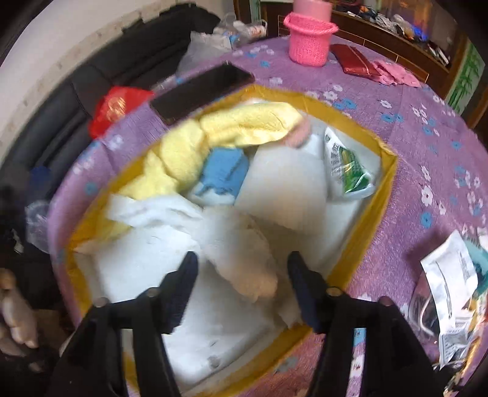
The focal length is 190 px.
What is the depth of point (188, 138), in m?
0.152
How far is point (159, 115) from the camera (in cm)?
22.9
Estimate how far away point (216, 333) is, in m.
0.125
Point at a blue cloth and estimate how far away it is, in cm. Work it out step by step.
Pixel: (226, 167)
Opposite edges: (218, 194), (231, 148)
Size in the image = √((231 - 218)² + (194 - 148)²) = 48 px
Physical size ≈ 4.1 cm
Distance = focal length · physical size / size in the image = 190 · 4.1 / 48 = 16.2 cm
